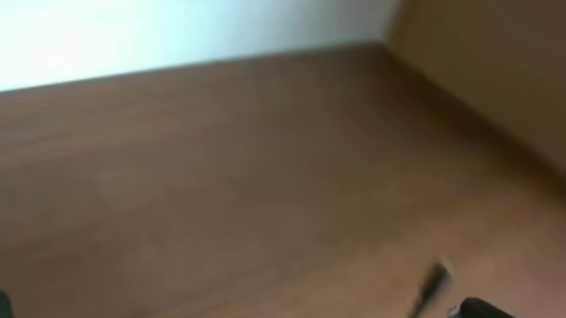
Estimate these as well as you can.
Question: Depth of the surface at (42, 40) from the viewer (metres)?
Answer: approx. 0.575 m

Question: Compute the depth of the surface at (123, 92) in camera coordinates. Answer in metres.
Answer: approx. 0.658 m

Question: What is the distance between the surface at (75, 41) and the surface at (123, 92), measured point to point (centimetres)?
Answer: approx. 9.6 cm

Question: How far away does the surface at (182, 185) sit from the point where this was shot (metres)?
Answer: approx. 0.552 m

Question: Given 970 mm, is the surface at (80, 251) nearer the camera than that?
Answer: yep

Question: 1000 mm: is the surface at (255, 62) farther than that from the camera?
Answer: nope

